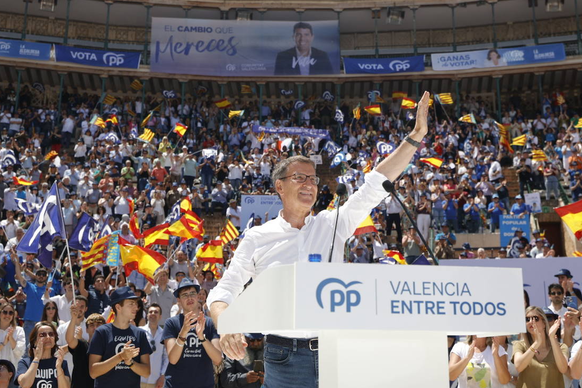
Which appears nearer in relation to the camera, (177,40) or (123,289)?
(123,289)

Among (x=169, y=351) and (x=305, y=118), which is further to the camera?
(x=305, y=118)

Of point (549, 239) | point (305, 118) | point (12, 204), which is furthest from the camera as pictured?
point (305, 118)

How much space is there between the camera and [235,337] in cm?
305

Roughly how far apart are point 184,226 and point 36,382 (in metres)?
7.11

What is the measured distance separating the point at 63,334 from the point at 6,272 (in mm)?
4698

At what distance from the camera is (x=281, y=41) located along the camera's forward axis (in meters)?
30.9

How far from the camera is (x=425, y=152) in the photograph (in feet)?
74.4

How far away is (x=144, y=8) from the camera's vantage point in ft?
107

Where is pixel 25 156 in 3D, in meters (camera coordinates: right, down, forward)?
(-7.91, -1.13, 21.33)

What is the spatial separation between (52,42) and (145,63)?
15.7 feet

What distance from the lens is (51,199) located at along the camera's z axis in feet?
39.6

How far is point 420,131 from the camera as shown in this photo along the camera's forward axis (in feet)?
12.4

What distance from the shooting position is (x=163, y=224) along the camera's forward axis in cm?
1420

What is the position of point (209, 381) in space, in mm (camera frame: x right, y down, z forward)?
(-780, 1797, 6891)

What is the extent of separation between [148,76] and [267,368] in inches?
1136

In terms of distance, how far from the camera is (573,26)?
32266 millimetres

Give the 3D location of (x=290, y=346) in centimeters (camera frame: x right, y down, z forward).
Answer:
(0, 70, 331)

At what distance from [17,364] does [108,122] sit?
728 inches

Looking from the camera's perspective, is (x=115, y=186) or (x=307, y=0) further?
(x=307, y=0)

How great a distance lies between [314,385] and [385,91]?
98.6ft

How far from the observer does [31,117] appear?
26.4 metres

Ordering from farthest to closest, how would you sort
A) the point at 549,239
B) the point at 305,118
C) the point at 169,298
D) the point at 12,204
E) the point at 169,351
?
the point at 305,118
the point at 549,239
the point at 12,204
the point at 169,298
the point at 169,351
